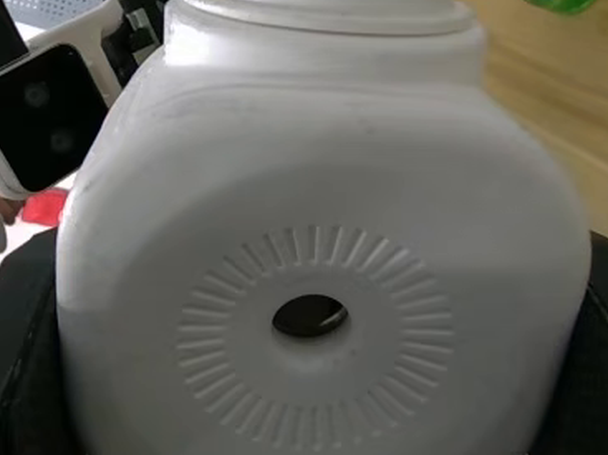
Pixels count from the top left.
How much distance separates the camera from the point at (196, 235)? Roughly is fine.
Depth: 6 cm.
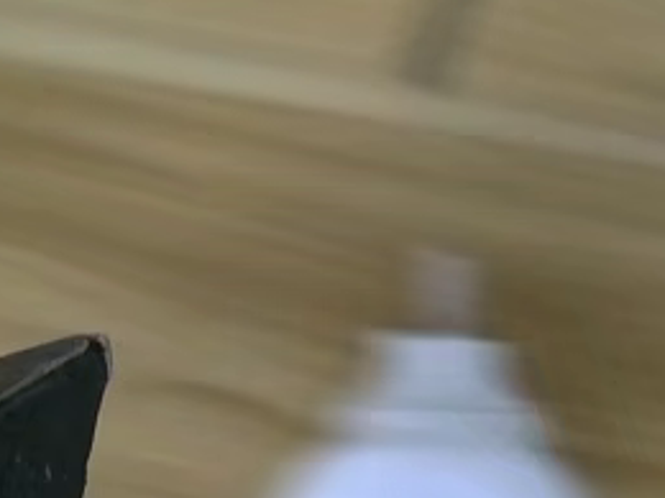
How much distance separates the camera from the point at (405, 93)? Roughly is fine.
Depth: 23 cm.
